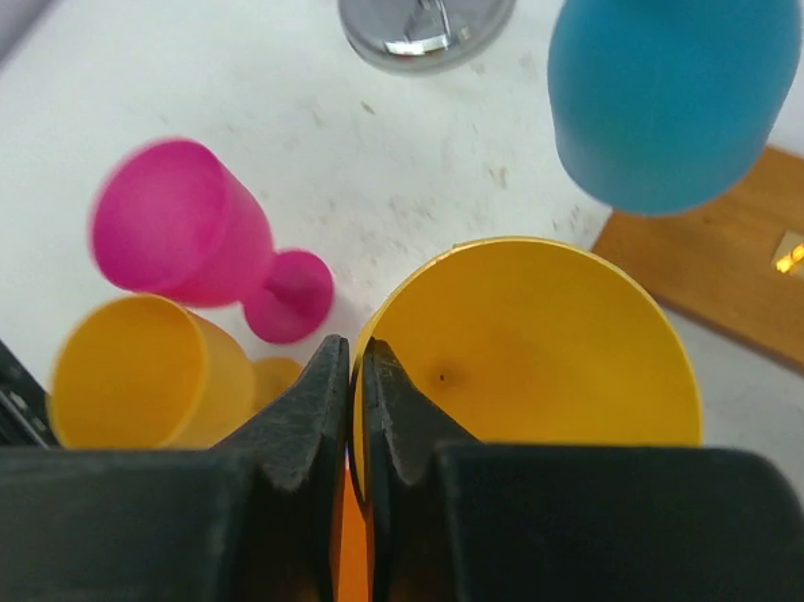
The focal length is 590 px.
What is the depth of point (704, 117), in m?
0.177
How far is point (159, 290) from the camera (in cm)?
28.5
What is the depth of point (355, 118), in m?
0.479
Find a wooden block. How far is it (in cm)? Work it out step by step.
Location: (695, 256)
Endpoints: (715, 329), (799, 158)
Apparent size = √((799 - 715)² + (329 - 158)²) = 191 px
Actual size ≈ 12.1 cm
Distance from the camera = focal length × actual size / apparent size = 590 × 12.1 / 191 = 37.4 cm
